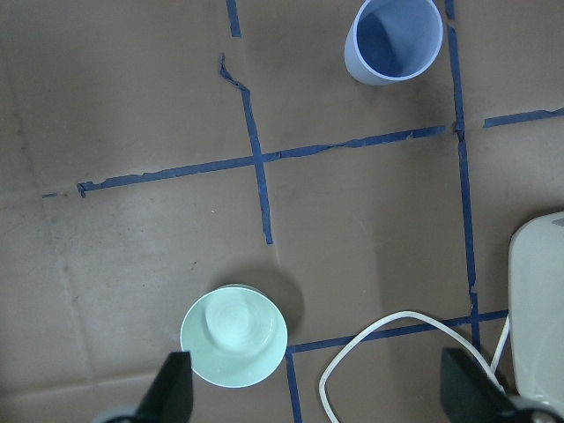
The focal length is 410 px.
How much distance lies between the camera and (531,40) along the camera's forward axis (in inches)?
17.88

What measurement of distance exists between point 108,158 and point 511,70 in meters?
0.464

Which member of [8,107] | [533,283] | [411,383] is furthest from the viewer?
[411,383]

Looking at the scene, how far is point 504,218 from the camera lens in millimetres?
486

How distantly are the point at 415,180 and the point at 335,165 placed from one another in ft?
0.314

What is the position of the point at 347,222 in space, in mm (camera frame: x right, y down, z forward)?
(71, 16, 479)

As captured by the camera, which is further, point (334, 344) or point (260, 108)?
point (334, 344)

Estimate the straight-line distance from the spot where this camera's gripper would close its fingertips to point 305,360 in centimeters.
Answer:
36.9

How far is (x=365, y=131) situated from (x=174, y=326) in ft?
1.060

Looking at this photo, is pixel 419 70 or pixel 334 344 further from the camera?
pixel 334 344

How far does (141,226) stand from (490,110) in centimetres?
42.2

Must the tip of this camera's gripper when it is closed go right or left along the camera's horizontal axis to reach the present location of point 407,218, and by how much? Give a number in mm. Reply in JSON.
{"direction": "right", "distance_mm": 131}

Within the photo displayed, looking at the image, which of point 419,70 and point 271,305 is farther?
point 271,305

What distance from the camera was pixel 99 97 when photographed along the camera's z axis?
445 mm

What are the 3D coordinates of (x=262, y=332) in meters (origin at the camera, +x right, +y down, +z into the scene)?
(-0.030, 0.150, 0.492)

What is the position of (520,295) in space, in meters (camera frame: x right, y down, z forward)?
(0.279, 0.104, 0.487)

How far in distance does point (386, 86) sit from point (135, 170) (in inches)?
11.72

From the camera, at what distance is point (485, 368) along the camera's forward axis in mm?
510

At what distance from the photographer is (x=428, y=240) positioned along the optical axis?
1.596 feet

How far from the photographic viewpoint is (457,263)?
49.3cm

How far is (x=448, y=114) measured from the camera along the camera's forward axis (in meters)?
0.464

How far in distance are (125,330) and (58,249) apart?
122mm

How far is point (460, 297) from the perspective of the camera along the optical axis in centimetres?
50.0

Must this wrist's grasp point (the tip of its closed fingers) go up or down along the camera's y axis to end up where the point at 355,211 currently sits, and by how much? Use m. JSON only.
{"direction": "up", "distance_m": 0.057}

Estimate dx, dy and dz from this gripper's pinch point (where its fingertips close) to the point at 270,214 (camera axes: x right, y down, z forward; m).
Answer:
(-0.030, -0.053, 0.314)

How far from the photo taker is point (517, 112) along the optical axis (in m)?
0.467

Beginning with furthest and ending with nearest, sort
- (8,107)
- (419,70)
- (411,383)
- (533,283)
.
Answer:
(411,383), (533,283), (8,107), (419,70)
